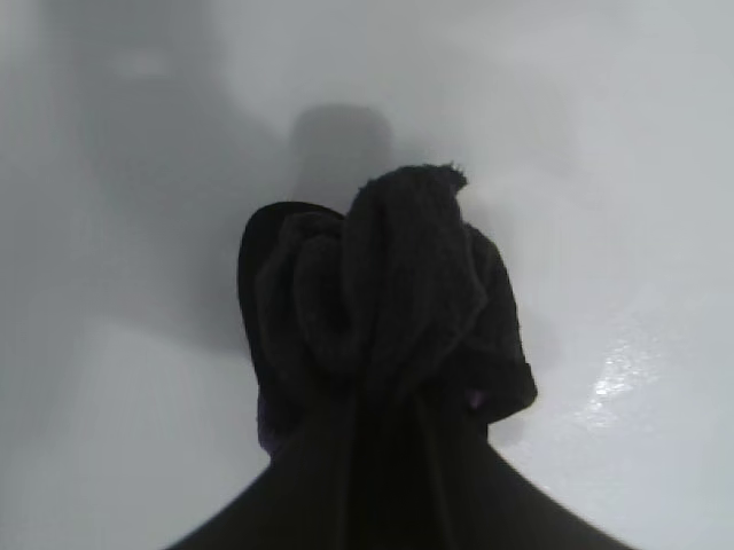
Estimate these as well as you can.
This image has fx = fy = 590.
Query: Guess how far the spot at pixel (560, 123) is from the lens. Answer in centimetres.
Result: 18.2 cm
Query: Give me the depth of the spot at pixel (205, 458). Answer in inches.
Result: 7.7 in
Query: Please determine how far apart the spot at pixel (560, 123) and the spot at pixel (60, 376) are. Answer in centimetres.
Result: 18.1 cm
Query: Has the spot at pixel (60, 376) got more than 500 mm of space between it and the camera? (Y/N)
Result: N
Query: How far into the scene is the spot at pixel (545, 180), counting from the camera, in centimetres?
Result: 18.4 cm
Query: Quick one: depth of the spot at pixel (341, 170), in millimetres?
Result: 186 mm
